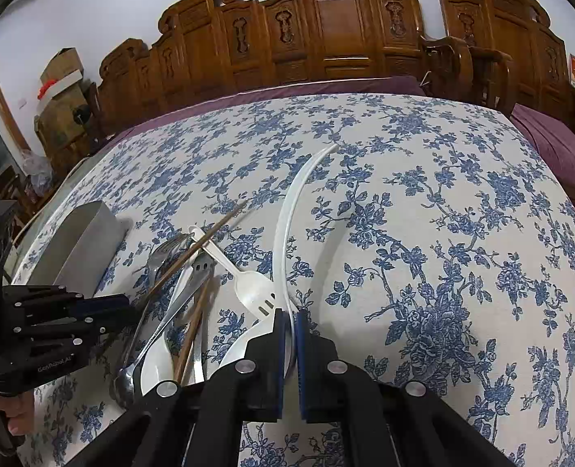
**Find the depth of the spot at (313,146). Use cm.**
31.0 cm.

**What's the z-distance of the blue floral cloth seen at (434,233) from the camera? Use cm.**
18.1 cm.

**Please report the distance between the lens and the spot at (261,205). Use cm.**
24.9 cm.

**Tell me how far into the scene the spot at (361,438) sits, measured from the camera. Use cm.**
4.4 cm.

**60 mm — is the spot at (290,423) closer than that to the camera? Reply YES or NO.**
NO.

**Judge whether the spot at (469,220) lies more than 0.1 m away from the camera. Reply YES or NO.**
YES.

